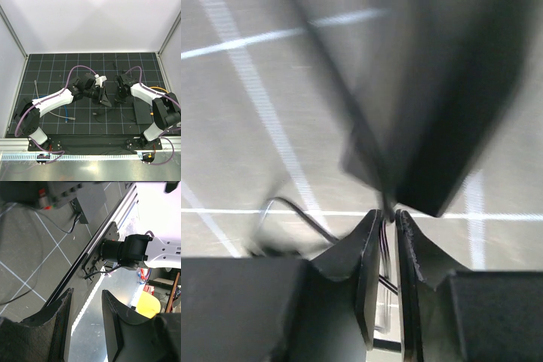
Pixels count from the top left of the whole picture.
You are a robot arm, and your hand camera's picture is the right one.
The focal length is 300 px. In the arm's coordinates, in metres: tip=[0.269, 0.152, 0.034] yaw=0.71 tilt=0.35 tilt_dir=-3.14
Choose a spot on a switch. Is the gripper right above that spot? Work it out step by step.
Switch: at (452, 113)
Going straight down, the gripper lands at: (398, 189)
Offset right in the picture: about 0.025 m
Offset up in the picture: about 0.049 m
Picture right, in the arm's axes = (cos(yaw), sin(yaw)) = (cos(0.71), sin(0.71)) = (0.758, 0.652)
Picture up, in the arm's axes = (-sin(yaw), cos(yaw)) = (-0.652, 0.758)
Move = offset right * picture right + offset up * picture up = 0.025 * (0.758, 0.652) + 0.049 * (-0.652, 0.758) = (-0.013, 0.053) m
New position = tip + move = (0.269, 0.152) + (-0.013, 0.053) = (0.256, 0.205) m
Distance to move = sqrt((-0.013)^2 + 0.053^2) = 0.055 m
Lined up (within 0.02 m)? 0.055 >= 0.02, so no
